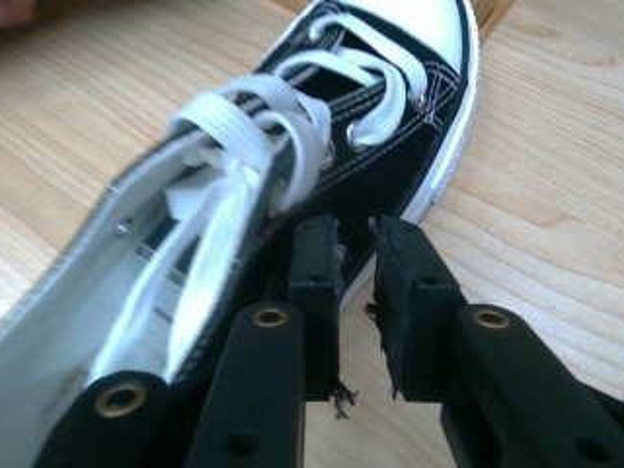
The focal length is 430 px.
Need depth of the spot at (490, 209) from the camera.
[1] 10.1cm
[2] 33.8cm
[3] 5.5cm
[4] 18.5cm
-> 4
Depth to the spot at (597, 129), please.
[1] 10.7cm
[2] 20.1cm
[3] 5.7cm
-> 2
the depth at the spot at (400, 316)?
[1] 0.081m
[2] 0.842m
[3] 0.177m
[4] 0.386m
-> 1
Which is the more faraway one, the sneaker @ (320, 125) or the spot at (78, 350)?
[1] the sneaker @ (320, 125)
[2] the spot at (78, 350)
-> 2
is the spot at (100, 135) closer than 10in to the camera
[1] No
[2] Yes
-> 2
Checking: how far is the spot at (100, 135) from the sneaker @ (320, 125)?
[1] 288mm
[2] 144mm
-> 2
